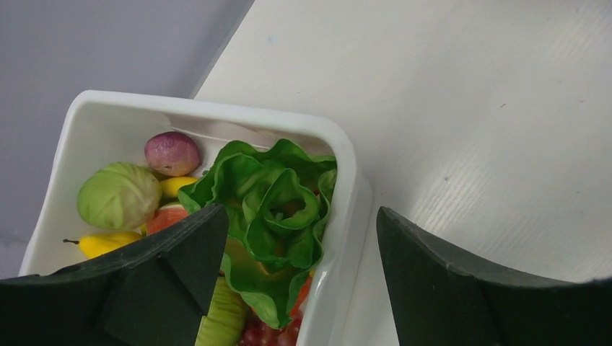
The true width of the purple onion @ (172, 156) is 7.3 cm.
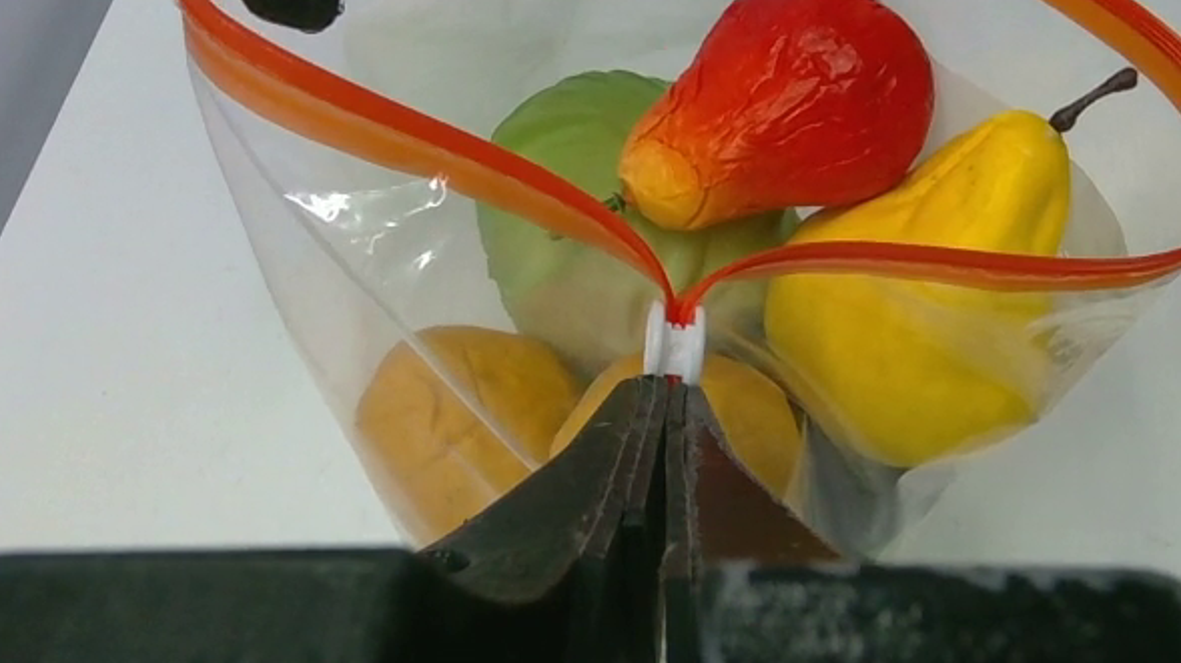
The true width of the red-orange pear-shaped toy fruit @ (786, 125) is 5.8 cm.
